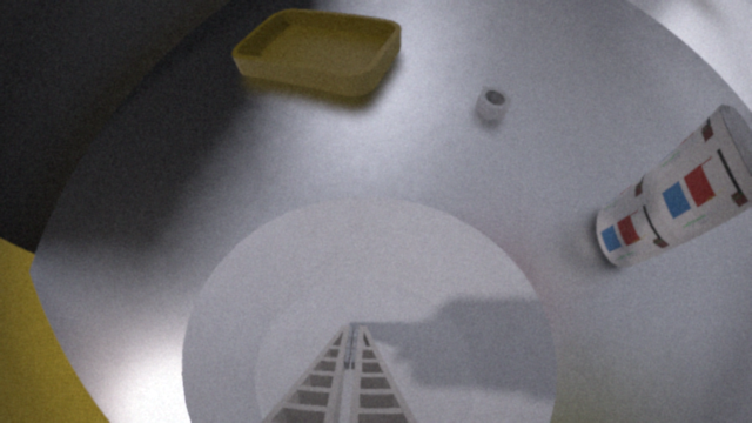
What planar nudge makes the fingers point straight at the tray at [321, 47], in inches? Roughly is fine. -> left 2 / up 8
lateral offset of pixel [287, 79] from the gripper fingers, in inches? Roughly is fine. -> left 3
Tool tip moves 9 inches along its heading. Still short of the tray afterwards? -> No.
